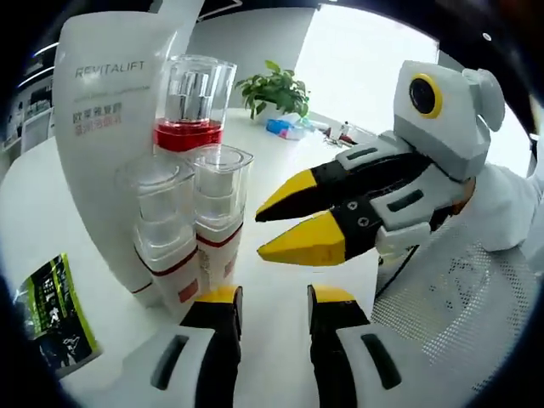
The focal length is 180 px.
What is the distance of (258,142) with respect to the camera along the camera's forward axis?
56.2 centimetres

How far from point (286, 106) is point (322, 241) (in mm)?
875

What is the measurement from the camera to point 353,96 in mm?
1842

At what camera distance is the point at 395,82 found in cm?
147.8

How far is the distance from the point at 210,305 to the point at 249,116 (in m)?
1.189

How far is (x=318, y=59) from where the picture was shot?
180.1 centimetres

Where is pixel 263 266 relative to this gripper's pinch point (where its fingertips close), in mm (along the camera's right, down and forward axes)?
(-9, 15, 56)

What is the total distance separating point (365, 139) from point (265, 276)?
2.265m

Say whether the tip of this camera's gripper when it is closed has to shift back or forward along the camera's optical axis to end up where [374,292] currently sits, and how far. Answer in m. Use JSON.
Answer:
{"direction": "forward", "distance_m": 0.054}

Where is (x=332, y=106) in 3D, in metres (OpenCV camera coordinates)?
(0.751, -1.269, 2.030)

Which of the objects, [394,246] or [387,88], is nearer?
[394,246]

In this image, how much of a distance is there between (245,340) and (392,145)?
191 millimetres

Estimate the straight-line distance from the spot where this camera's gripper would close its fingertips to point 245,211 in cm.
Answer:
13.8

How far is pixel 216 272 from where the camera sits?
10.1cm

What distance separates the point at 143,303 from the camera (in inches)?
3.91

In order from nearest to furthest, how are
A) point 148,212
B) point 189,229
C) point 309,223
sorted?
1. point 148,212
2. point 189,229
3. point 309,223

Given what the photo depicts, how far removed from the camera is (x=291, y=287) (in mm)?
167

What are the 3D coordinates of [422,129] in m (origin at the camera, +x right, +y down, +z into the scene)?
(0.095, -0.048, 0.080)

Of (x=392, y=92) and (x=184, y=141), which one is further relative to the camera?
(x=392, y=92)

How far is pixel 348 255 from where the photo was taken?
0.088 meters

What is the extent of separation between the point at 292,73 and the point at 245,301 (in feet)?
3.525

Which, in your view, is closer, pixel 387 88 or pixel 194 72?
pixel 194 72

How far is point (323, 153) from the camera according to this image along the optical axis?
0.688 metres

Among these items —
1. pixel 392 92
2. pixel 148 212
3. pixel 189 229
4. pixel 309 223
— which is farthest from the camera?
pixel 392 92

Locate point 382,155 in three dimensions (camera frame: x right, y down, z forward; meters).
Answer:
(0.078, -0.035, 0.110)

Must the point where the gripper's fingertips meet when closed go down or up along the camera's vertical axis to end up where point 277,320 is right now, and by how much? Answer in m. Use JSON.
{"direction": "down", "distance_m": 0.051}

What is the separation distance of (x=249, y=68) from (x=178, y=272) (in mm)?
2984
